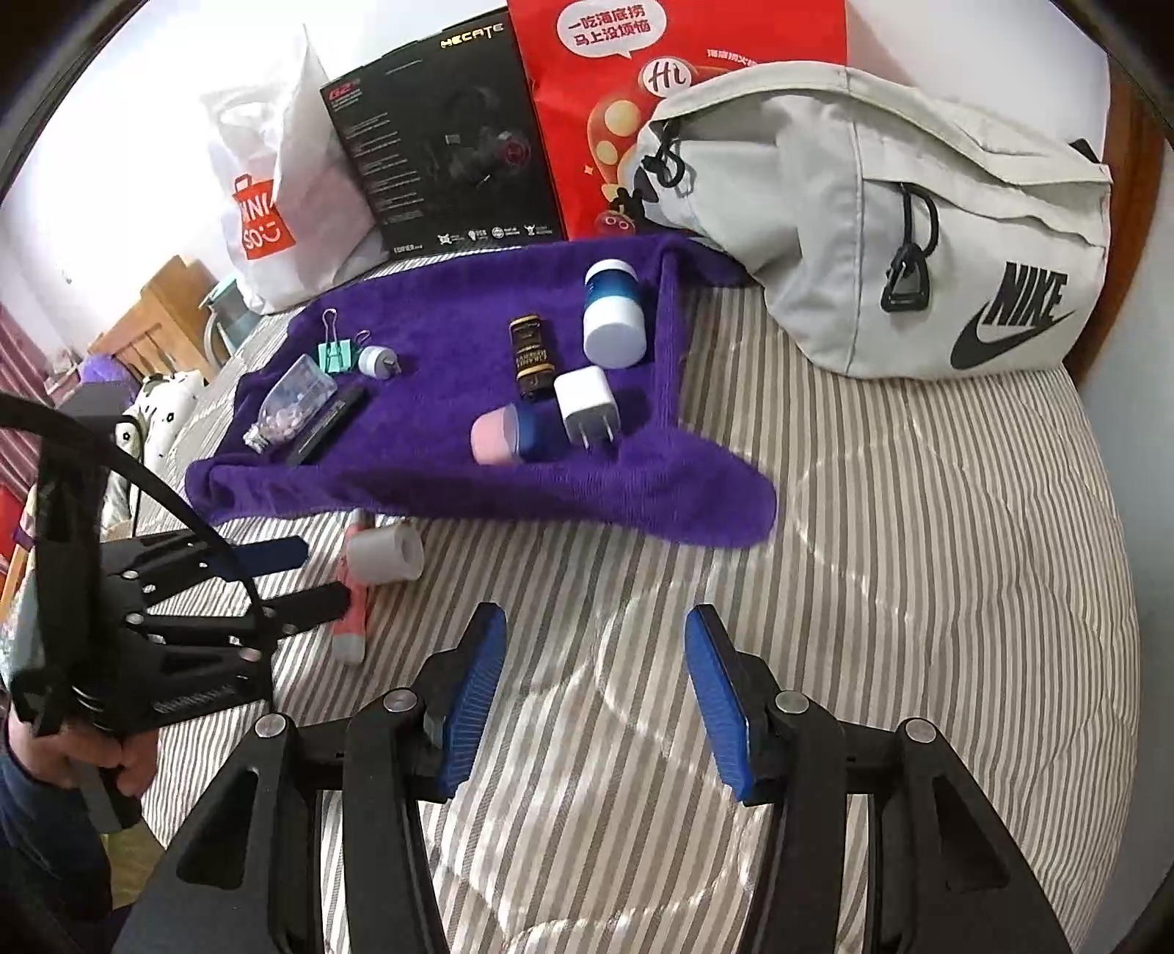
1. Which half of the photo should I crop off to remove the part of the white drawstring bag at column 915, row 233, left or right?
right
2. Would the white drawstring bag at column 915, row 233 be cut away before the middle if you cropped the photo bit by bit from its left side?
no
